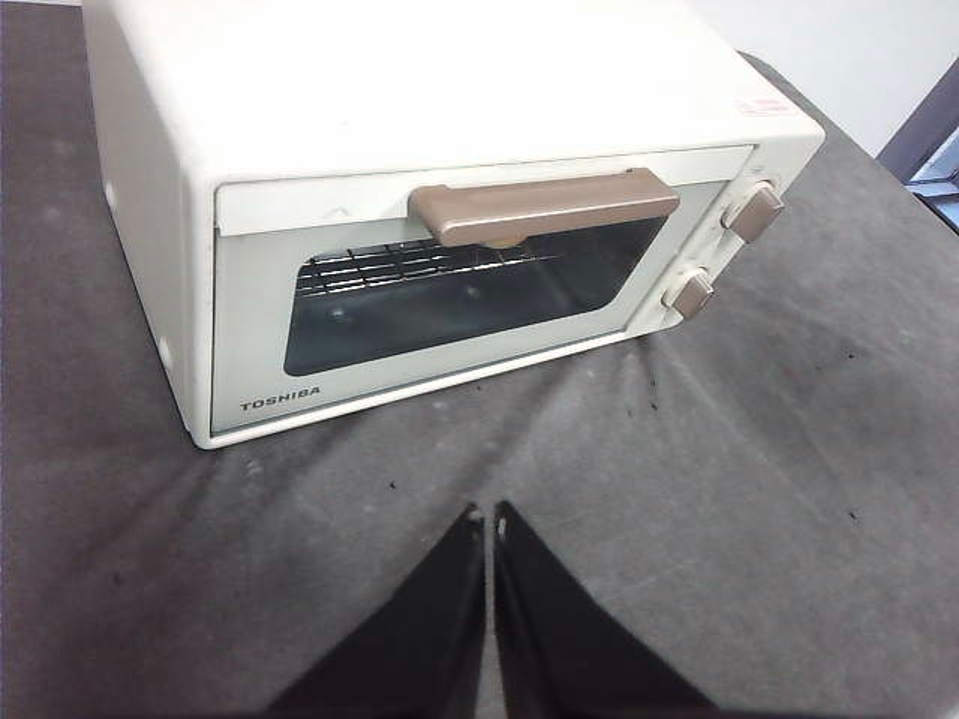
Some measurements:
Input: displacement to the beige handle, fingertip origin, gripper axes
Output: Right 0.1 inches, up 1.2 inches and forward 6.4 inches
